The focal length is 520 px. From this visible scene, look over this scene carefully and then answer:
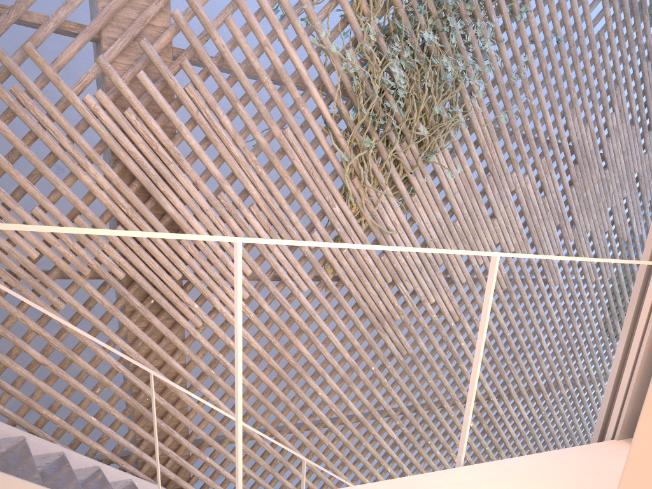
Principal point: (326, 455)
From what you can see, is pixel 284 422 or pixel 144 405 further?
pixel 284 422

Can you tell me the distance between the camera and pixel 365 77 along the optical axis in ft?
7.33

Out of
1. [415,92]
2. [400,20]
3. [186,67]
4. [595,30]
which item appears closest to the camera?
[186,67]

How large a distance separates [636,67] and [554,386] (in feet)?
6.67

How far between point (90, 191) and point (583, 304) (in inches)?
129

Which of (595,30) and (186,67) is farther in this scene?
(595,30)

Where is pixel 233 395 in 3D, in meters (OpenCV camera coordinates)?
(-0.43, -0.28, 2.45)

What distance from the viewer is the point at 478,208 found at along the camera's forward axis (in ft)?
9.41

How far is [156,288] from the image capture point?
2.15 metres

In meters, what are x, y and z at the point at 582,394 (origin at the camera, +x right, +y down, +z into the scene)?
(2.03, -0.48, 4.16)

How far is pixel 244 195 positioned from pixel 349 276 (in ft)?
2.05

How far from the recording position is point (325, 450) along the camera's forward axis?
298 cm

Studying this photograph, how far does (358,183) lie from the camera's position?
2.41 m

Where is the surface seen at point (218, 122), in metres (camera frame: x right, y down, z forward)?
(-0.41, -1.27, 2.00)

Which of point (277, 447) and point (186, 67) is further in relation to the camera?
point (277, 447)

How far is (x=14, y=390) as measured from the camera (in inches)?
76.5

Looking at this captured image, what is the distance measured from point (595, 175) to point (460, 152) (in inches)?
48.3

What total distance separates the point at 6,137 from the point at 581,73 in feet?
9.75

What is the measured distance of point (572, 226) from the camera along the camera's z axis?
11.1ft

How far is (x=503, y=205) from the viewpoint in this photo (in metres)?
2.97

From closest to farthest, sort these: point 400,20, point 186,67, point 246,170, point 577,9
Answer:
point 186,67, point 246,170, point 400,20, point 577,9

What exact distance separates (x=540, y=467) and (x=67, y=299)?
1719 mm

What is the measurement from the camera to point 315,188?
7.56 feet
